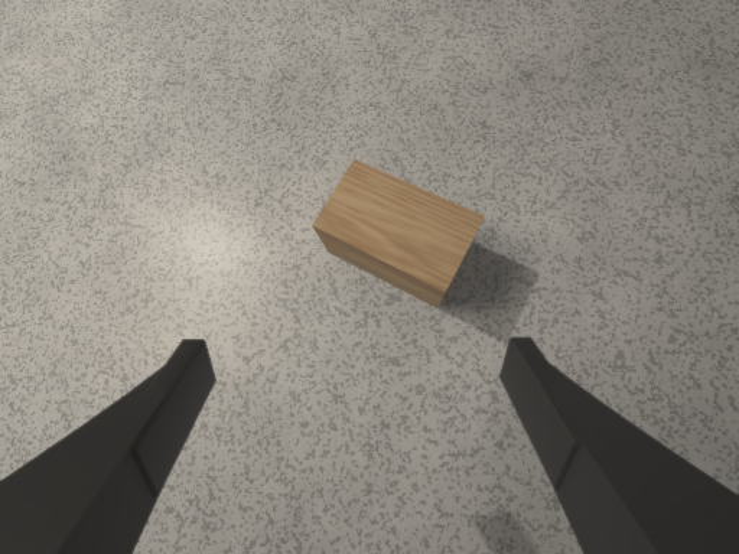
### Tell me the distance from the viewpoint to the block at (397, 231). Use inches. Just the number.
6.4

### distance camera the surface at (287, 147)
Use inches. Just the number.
9.0

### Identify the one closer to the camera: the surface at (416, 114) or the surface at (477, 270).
surface at (477, 270)

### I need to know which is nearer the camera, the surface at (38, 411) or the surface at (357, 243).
surface at (357, 243)

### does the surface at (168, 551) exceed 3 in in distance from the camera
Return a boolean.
True

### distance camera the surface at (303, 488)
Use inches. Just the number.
6.7

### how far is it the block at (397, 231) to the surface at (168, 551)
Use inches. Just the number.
7.6

